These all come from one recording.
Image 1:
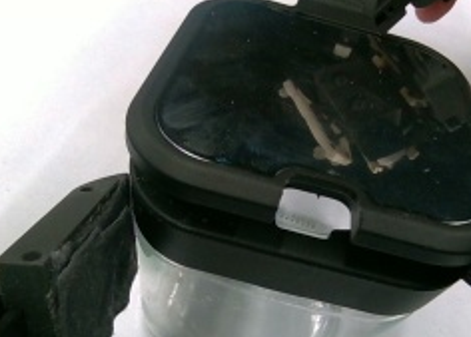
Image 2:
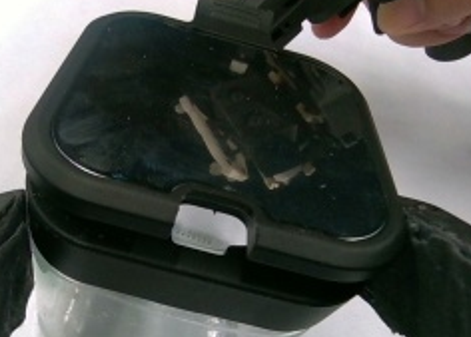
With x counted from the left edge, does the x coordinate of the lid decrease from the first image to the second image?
Yes.
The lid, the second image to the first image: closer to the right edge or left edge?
Right edge.
